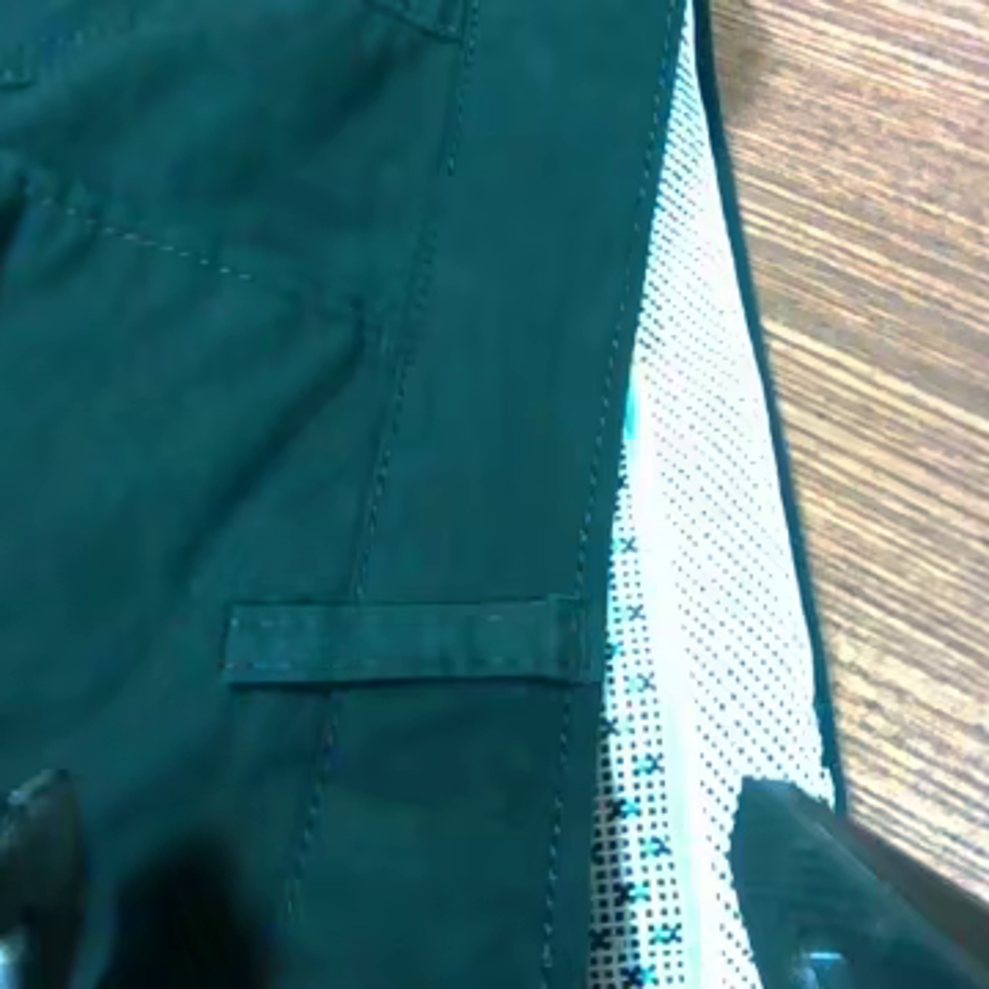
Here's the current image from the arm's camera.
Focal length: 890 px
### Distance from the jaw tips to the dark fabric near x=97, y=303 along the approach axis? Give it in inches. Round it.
3 in

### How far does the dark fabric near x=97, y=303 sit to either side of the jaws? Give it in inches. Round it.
2 in left

